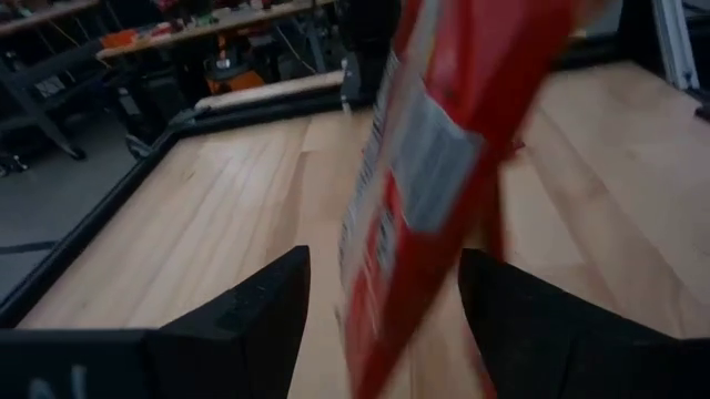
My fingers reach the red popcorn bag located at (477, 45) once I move 1.2cm to the right, 6.0cm up and 2.4cm back.
